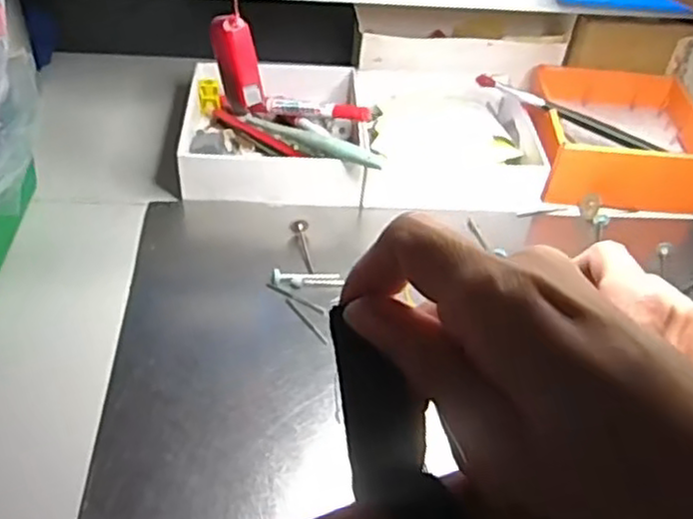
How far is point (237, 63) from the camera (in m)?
0.36
